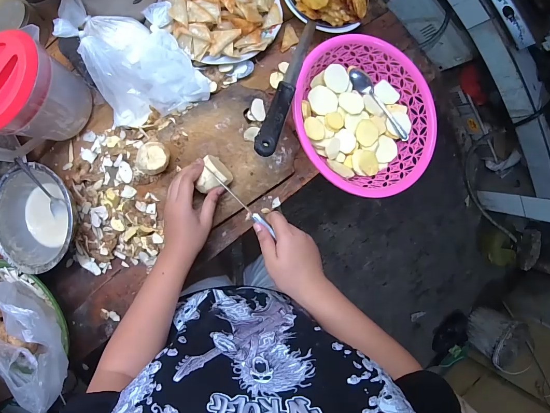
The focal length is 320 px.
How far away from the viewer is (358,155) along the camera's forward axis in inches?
21.50

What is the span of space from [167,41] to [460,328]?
6.850 ft

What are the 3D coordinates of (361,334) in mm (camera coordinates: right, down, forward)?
(114, 161, 374)

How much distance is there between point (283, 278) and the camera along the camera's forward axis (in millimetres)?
404

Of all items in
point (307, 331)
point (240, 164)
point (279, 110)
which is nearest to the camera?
point (307, 331)

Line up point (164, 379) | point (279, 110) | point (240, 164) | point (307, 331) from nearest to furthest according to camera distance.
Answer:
point (164, 379)
point (307, 331)
point (279, 110)
point (240, 164)

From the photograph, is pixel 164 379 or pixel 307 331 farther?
pixel 307 331

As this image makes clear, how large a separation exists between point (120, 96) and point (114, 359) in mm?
375

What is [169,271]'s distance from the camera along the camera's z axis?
422 mm

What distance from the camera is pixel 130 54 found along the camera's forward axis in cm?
40.9

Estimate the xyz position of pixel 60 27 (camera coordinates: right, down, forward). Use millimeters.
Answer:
(-260, -232, 287)

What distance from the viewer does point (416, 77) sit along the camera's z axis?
493 mm

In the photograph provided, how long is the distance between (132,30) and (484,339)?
214.3 centimetres

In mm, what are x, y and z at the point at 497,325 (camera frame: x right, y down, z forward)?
(1377, 686, 1489)

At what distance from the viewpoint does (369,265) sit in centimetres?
144.5

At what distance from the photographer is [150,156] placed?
0.440 m

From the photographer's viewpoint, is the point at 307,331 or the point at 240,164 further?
the point at 240,164

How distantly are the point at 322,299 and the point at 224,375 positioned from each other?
18.1 cm

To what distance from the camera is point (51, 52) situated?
17.27 inches

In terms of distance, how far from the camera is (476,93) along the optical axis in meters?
1.297

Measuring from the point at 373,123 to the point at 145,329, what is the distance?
0.492m

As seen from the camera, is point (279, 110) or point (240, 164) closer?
point (279, 110)

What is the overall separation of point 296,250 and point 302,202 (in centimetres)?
94.3
